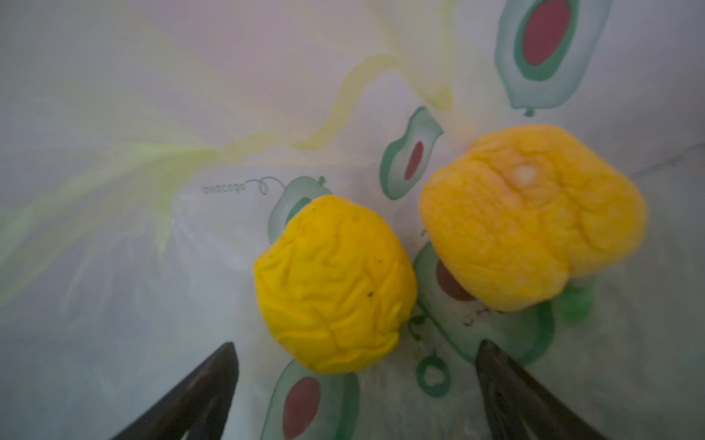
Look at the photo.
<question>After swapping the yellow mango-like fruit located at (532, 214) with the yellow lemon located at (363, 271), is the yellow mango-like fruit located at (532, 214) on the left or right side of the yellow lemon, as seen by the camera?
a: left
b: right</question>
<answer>a</answer>
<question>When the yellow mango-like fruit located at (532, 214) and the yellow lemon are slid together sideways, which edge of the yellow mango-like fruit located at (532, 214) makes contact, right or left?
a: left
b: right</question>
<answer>a</answer>
